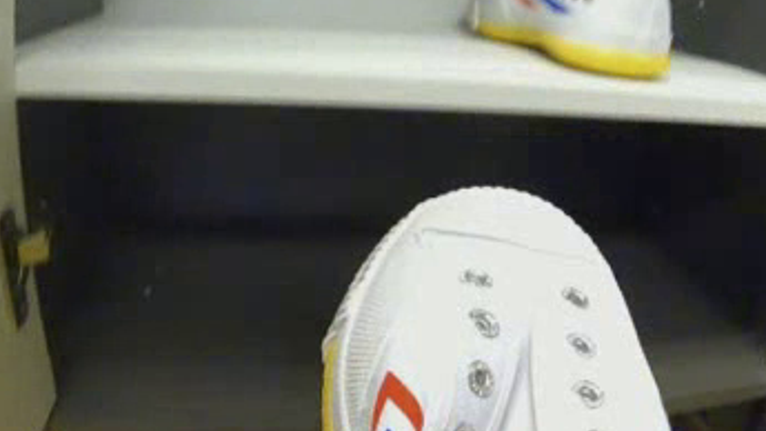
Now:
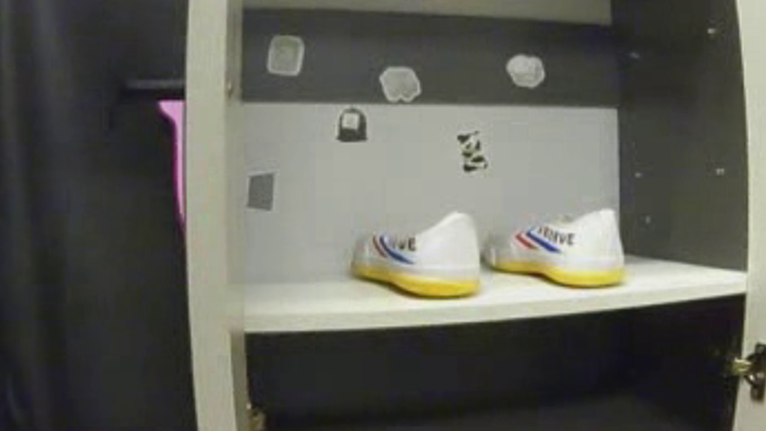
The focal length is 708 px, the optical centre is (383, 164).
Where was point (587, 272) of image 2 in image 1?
[608, 48]
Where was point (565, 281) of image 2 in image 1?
[572, 59]
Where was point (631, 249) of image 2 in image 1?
[678, 31]
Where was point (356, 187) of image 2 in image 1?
out of view
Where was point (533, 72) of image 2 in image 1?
out of view
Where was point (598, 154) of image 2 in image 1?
out of view
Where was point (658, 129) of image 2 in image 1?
out of view
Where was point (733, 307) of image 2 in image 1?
out of view
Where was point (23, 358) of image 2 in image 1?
out of view
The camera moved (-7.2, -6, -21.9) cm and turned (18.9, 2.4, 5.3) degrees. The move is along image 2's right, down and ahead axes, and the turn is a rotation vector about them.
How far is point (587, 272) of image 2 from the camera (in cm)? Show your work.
In image 1: (608, 48)
Lens distortion: too large to triangulate
Estimated depth ≈ 58.6 cm
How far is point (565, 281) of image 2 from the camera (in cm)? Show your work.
In image 1: (572, 59)
Lens distortion: too large to triangulate
Estimated depth ≈ 59.7 cm
